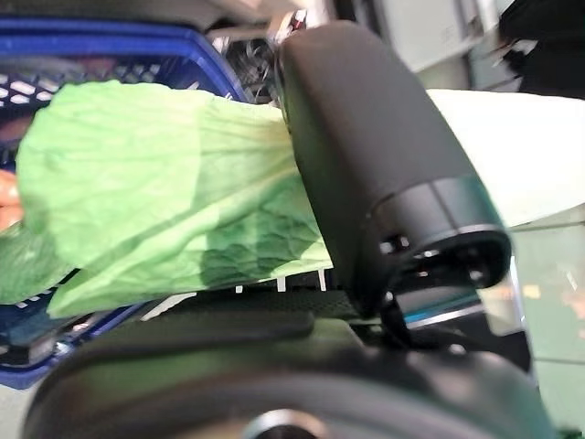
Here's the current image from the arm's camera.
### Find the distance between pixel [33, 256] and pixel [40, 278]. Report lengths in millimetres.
29 mm.

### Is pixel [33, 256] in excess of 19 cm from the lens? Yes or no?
Yes.

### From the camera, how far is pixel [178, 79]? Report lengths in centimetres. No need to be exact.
45 cm.

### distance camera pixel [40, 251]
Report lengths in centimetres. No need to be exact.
34 cm.

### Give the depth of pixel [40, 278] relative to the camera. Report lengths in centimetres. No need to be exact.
34 cm.

